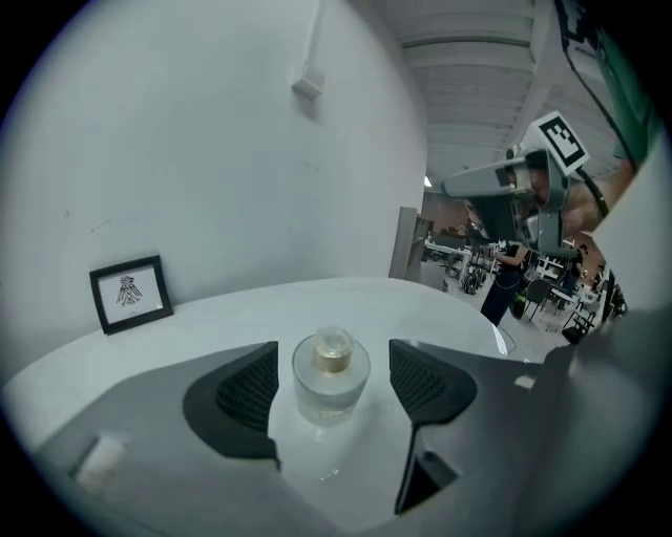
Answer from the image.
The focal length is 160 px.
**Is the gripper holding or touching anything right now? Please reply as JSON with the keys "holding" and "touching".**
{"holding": null, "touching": null}

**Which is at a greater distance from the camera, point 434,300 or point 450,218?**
point 450,218

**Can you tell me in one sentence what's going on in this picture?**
A gripper with dark fingertips is poised around a small clear container on a white table, with a framed picture by the wall and a busy workspace in the background.

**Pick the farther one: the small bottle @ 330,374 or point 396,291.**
point 396,291

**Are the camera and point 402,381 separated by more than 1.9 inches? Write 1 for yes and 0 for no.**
1

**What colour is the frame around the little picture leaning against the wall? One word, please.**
Black

